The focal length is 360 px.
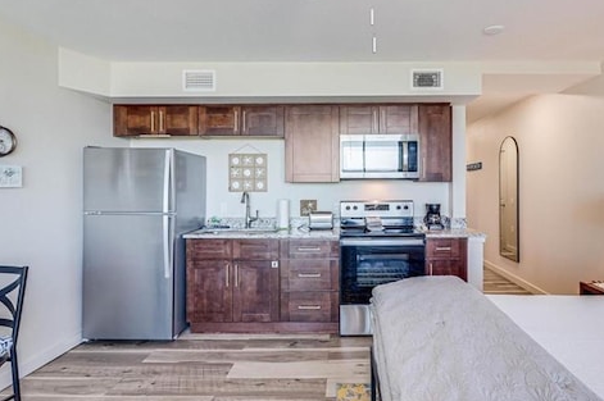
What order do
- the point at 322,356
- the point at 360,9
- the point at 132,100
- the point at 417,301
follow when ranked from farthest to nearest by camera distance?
1. the point at 132,100
2. the point at 322,356
3. the point at 360,9
4. the point at 417,301

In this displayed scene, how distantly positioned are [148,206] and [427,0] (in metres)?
2.72

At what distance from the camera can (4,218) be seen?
9.08 ft

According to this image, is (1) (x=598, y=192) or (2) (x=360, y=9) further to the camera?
(1) (x=598, y=192)

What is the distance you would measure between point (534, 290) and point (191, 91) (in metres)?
4.63

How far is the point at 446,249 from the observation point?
10.6ft

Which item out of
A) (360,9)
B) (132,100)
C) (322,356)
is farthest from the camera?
(132,100)

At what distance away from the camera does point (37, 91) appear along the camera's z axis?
3.04 metres

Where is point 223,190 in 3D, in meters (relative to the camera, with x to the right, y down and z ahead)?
(-0.83, -0.11, 4.06)

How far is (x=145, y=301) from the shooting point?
10.9 feet

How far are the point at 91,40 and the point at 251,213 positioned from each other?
2.05m

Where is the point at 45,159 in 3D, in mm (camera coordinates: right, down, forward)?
(-2000, -327, 3098)

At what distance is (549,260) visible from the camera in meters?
4.02

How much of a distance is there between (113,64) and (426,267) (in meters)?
3.43

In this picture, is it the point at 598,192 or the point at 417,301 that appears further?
the point at 598,192

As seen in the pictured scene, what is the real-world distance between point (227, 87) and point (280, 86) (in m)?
0.49

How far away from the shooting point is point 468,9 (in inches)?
89.0

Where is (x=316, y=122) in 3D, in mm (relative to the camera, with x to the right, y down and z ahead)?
(158, -779, 3589)

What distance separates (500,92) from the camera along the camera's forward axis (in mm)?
3954

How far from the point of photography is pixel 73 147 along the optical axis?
3376mm

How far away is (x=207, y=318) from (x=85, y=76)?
7.84 feet

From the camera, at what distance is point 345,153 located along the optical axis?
3.55m
